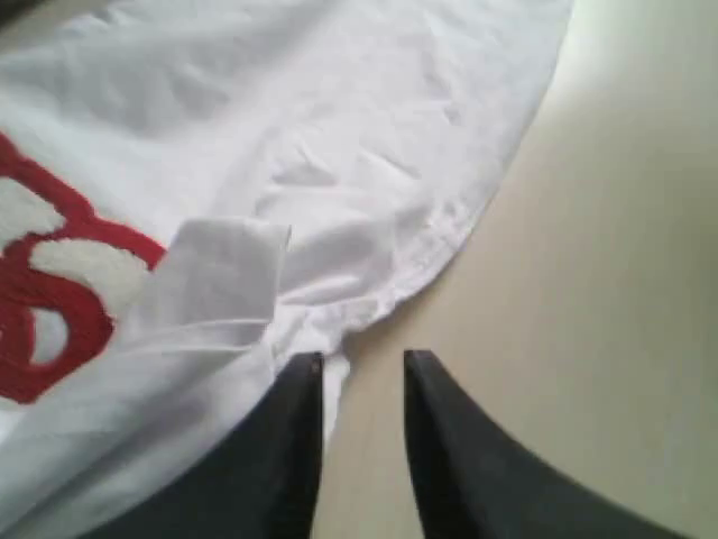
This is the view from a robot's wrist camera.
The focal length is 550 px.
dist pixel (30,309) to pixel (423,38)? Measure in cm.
27.4
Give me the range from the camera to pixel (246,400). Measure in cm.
16.7
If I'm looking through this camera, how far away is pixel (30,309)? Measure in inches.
6.6
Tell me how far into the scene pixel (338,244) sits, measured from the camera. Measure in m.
0.233
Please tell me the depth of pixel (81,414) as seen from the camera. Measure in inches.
5.5
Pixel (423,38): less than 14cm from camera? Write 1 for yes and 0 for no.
0
